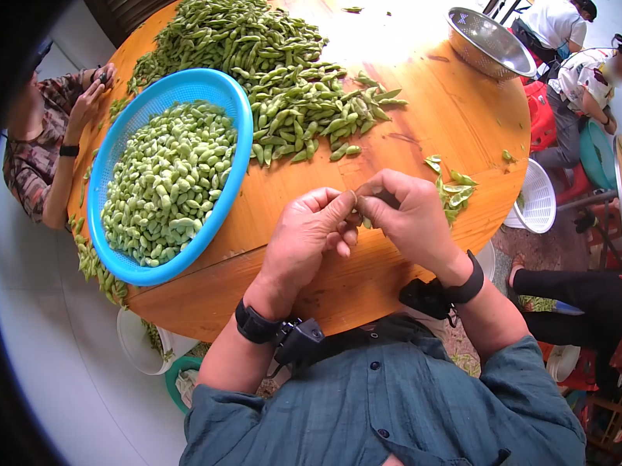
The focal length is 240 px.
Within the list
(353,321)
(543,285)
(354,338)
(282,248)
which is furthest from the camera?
(543,285)

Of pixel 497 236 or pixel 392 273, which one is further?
pixel 497 236

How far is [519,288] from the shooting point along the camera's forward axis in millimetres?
879

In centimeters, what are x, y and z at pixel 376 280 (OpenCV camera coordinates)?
(8.3, 6.2, 29.6)

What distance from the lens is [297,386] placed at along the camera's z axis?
0.261 m

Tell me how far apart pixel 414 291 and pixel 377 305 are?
64mm

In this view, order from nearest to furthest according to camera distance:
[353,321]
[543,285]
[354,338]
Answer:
[353,321] < [354,338] < [543,285]

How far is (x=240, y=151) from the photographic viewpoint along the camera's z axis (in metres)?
0.226

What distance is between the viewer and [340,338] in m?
0.351

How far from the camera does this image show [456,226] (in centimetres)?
29.2

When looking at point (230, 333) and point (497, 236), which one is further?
point (497, 236)

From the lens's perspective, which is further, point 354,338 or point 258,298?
point 354,338

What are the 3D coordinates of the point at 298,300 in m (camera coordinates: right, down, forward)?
(-0.018, 0.085, 0.296)

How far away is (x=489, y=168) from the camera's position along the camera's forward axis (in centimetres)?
29.9

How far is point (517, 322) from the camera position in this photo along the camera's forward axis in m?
0.201

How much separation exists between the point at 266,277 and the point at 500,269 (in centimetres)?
131.9

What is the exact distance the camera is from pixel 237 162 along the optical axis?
225 mm

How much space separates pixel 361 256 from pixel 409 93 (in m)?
0.281

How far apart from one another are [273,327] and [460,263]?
0.205 metres

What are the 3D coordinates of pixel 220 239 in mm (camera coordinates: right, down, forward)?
(-123, 9, 308)

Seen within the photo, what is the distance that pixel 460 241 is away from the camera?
291 millimetres

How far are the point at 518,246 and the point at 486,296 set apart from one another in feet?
4.185

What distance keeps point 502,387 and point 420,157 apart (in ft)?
1.056
